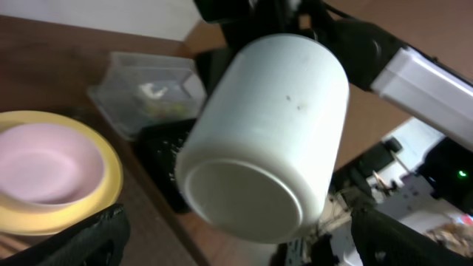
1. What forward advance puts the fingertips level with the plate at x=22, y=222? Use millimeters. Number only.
122
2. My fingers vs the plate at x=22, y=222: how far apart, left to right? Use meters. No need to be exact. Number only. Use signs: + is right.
-0.24
